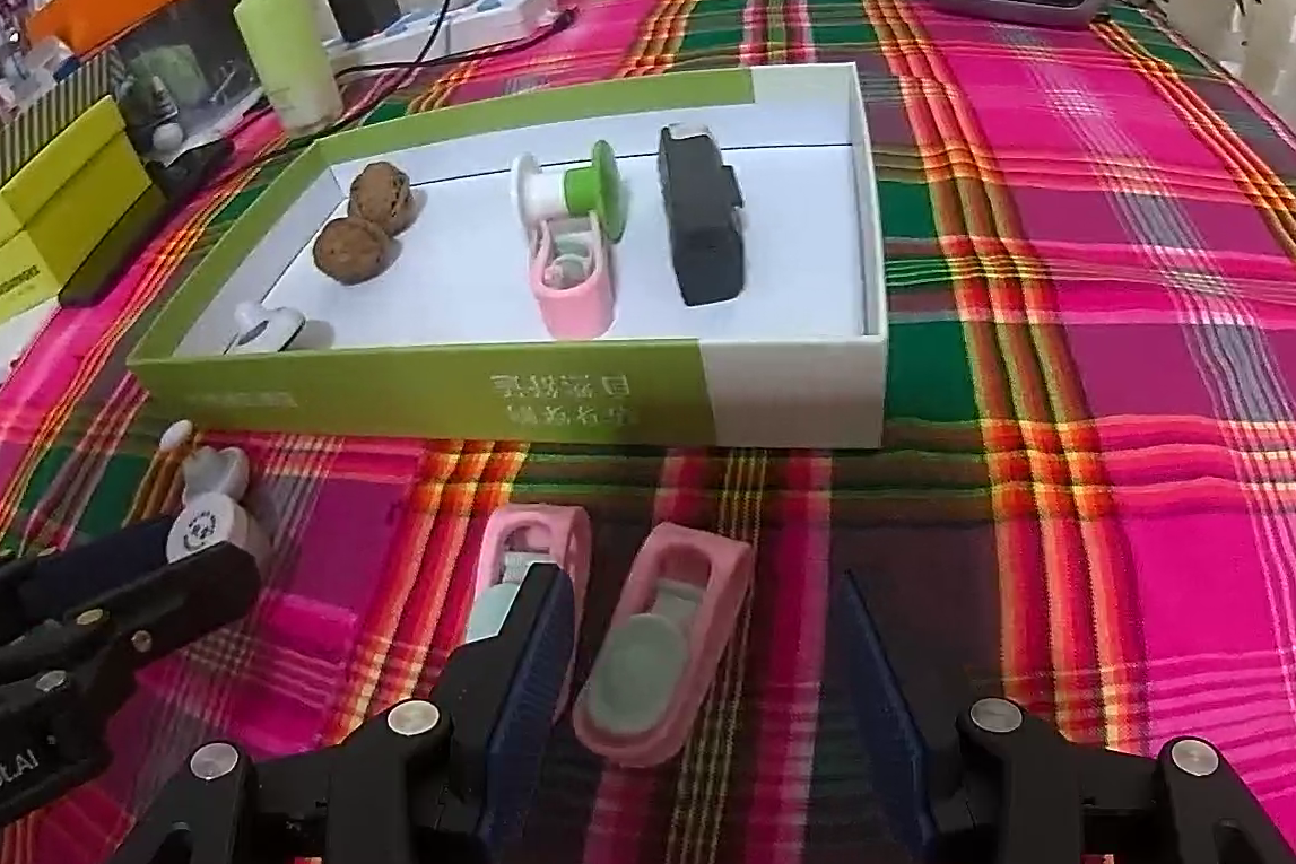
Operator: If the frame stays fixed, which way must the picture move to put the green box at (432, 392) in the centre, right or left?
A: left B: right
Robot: B
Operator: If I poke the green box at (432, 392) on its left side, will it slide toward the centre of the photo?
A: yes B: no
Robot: A
